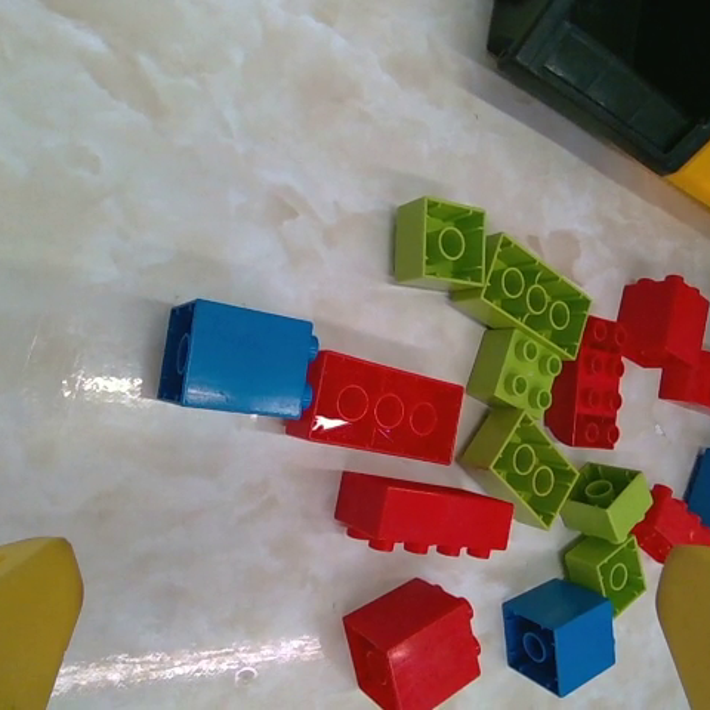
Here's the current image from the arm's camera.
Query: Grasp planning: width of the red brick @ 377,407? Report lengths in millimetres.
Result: 31 millimetres
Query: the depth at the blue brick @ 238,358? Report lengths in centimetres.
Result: 17.4 centimetres
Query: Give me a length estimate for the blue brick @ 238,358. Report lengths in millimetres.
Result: 48 millimetres
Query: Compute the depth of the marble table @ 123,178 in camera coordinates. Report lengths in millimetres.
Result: 188 millimetres
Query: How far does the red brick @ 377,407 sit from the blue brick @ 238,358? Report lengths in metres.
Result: 0.059 metres
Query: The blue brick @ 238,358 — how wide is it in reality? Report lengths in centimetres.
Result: 3.2 centimetres
